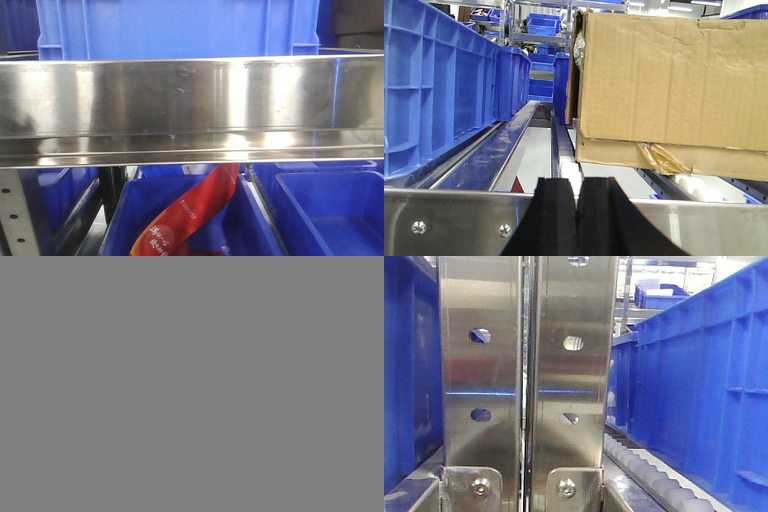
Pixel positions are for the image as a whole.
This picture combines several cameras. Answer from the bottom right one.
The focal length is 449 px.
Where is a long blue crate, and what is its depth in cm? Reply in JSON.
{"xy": [744, 385], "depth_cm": 30.3}
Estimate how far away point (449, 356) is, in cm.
27.4
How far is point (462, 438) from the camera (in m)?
0.292
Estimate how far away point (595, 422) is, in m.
0.296
